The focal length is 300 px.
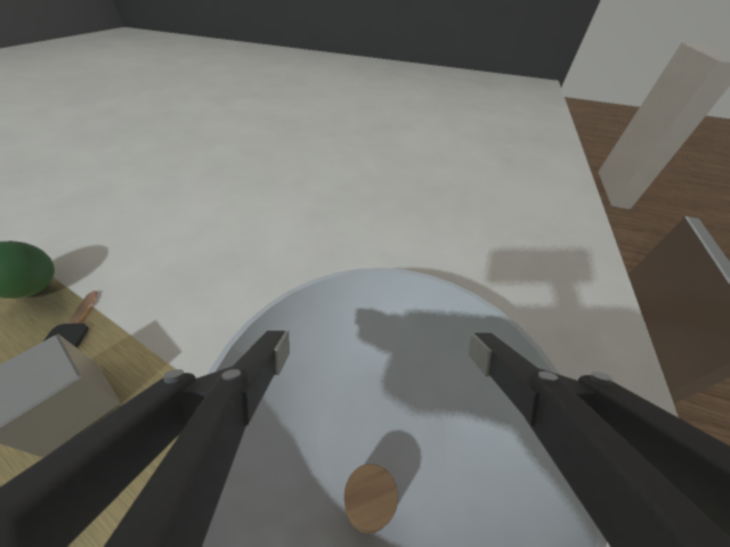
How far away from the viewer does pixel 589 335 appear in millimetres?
211

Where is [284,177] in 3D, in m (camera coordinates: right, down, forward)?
(-0.092, -0.110, 0.343)

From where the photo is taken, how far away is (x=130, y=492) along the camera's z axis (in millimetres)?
142

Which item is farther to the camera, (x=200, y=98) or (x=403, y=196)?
(x=200, y=98)

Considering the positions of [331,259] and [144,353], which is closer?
[144,353]

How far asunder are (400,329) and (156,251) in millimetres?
215

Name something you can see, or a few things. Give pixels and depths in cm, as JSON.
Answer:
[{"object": "ball", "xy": [23, 269], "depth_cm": 19.9}, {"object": "block", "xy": [50, 397], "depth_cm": 13.8}, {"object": "key", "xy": [74, 324], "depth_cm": 20.0}, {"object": "bowl", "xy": [396, 414], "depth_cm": 16.7}, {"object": "cylinder", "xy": [370, 498], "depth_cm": 12.2}]

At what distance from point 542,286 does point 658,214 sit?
244.8 centimetres

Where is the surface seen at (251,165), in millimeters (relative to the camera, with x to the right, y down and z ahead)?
(-135, -128, 359)

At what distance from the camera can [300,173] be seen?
1.147ft

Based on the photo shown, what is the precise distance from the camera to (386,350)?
0.191 m

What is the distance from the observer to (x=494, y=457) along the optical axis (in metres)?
0.148

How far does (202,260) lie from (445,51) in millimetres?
739

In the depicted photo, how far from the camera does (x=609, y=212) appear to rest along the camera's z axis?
6.312 ft

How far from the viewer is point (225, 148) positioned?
1.267 ft

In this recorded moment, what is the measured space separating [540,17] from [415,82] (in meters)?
0.277

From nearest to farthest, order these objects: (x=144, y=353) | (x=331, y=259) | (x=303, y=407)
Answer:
(x=303, y=407)
(x=144, y=353)
(x=331, y=259)

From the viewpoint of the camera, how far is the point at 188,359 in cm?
18.9
